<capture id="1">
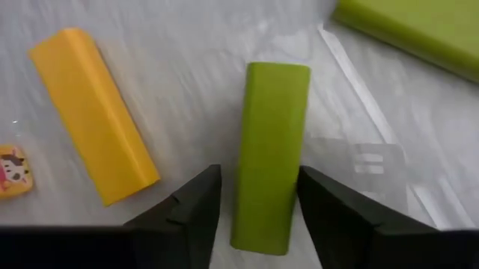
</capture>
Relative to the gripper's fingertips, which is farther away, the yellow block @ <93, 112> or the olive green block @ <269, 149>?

the yellow block

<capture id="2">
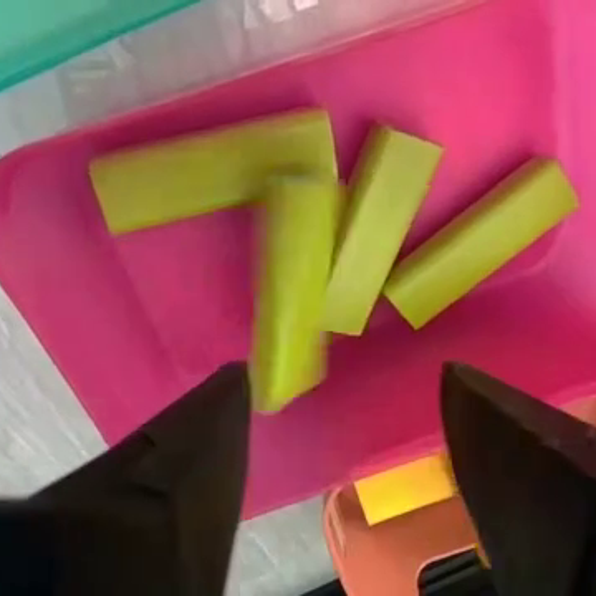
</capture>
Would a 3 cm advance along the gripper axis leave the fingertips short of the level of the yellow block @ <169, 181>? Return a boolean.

true

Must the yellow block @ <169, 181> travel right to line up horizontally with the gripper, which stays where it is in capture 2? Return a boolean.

true

